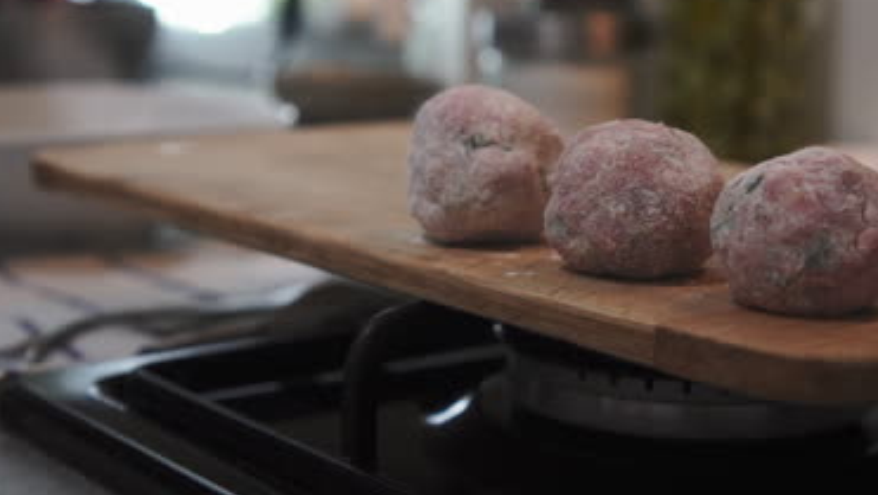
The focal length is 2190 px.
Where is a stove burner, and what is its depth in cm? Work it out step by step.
Location: (644, 399)
Edge pixels: (507, 370), (853, 422)
Size in pixels = √((853 - 507)² + (422 - 370)²) = 350 px
Actual size ≈ 8.5 cm
Distance = focal length × actual size / size in pixels = 2190 × 8.5 / 350 = 53.2 cm
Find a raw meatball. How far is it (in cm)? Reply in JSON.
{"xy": [808, 235], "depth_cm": 46.4}
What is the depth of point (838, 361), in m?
0.434
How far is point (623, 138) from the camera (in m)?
0.513
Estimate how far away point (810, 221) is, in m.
0.464
